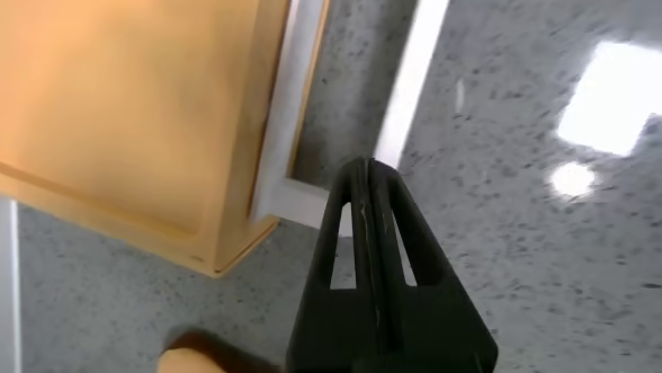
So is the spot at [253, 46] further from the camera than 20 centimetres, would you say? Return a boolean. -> False
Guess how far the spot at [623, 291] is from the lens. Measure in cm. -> 18.1 centimetres
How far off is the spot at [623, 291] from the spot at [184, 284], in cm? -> 25.9 centimetres
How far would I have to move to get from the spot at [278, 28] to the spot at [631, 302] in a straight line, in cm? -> 21.3 centimetres
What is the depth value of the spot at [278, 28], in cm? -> 12.9 centimetres
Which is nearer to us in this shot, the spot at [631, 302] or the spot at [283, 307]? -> The spot at [631, 302]
